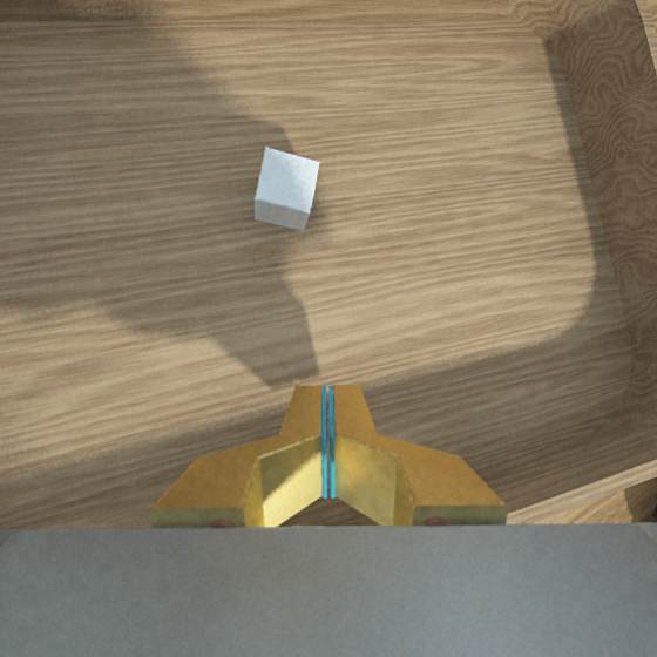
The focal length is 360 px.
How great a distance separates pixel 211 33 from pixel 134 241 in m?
0.084

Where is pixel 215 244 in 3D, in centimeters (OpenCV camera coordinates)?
(-4.0, -3.0, 12.9)

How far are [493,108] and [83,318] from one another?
18.2 cm

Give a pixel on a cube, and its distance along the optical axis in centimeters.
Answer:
(285, 189), 11.8 centimeters

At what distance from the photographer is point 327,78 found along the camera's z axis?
0.143 meters

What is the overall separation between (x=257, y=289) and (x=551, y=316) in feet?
0.408

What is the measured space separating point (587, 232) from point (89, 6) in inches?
8.31

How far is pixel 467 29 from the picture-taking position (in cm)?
15.8

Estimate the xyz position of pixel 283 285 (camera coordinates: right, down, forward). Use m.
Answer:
(-0.017, -0.016, 0.133)

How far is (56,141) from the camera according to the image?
0.399 ft

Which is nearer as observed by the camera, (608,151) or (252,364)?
(252,364)

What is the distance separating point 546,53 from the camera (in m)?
0.166

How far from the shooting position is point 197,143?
5.16 inches

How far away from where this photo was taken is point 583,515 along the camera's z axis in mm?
156

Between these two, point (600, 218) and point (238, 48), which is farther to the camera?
point (600, 218)

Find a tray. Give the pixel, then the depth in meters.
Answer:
(395, 270), 0.143 meters

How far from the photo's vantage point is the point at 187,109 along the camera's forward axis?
131 millimetres

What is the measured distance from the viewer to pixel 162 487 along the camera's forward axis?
0.394ft

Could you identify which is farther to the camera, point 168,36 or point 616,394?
point 616,394
